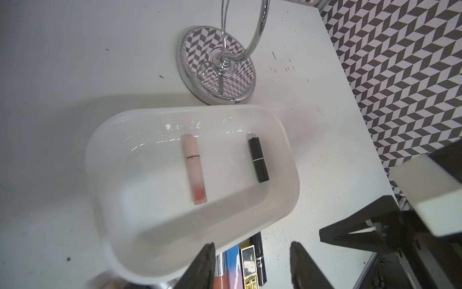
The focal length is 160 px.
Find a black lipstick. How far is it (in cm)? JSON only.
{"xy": [259, 160], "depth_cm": 30.1}
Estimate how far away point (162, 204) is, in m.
0.221
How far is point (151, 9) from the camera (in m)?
0.282
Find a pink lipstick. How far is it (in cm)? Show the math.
Location: (193, 170)
Edges: (187, 134), (200, 203)
Size in the image = √((200 − 187)² + (203 − 134)²) = 70 px
Real size ≈ 10.3 cm
Distance from the camera = focal length × real size ÷ size in the image = 160 × 10.3 ÷ 70 = 23.5 cm
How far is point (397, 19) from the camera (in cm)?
46.1
